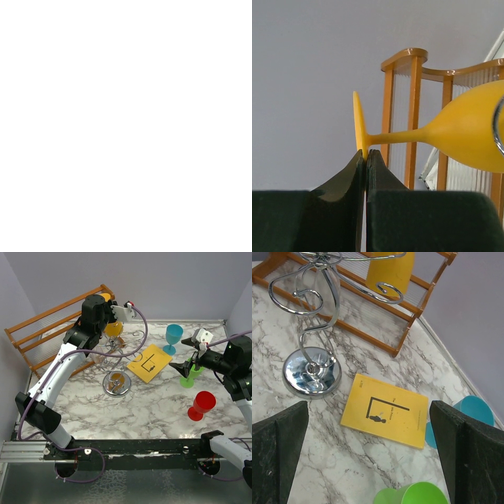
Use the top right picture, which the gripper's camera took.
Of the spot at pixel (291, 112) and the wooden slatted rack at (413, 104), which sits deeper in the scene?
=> The spot at pixel (291, 112)
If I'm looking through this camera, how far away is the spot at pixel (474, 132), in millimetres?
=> Around 142 mm
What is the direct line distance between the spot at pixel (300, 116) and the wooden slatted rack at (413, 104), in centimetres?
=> Around 30.5 cm
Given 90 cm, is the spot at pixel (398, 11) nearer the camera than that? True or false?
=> True
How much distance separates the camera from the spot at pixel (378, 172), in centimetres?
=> Around 9.8 cm
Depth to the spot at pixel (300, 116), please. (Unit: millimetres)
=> Around 488 mm
